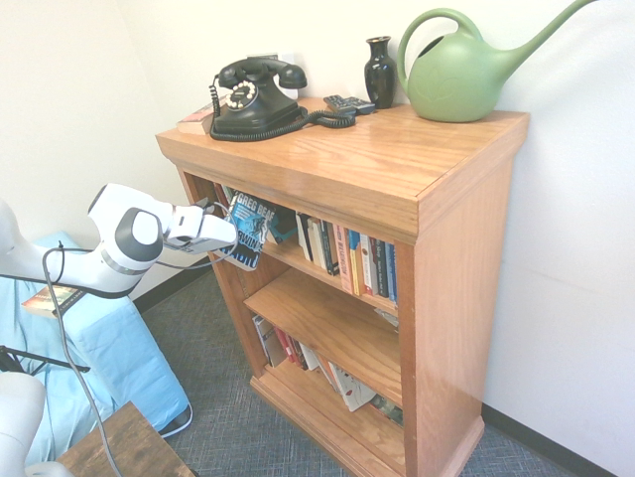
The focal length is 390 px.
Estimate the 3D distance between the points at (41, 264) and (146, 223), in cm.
16.1
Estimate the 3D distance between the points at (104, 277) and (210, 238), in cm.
19.6
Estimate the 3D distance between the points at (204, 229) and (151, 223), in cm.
11.8
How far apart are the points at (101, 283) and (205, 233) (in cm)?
20.0
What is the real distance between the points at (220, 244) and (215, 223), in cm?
6.0
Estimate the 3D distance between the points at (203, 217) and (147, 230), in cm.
13.7
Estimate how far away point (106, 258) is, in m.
0.675
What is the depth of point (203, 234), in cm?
76.8
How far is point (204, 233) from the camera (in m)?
0.768
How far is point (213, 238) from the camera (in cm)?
77.4
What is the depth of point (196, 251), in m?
0.904
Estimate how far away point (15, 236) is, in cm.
51.7
